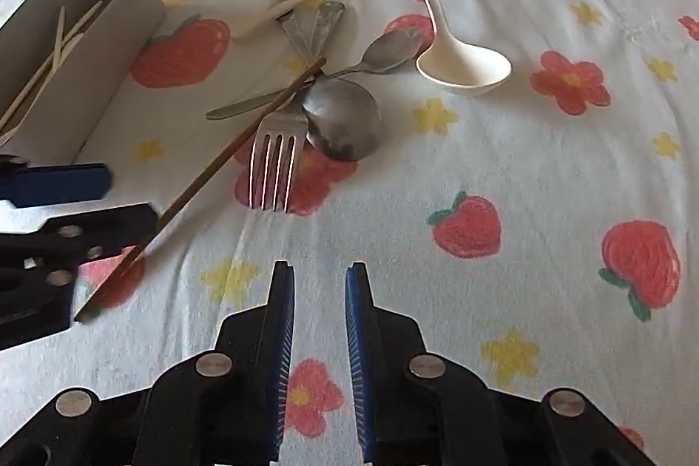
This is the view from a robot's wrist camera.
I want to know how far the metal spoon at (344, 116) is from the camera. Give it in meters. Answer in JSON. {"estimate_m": 0.246}
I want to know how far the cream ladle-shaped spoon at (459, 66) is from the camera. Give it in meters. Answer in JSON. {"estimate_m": 0.270}
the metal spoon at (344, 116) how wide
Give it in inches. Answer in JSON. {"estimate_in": 1.5}
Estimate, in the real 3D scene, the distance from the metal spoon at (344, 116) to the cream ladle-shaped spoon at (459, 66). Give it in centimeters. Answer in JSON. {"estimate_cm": 8.5}
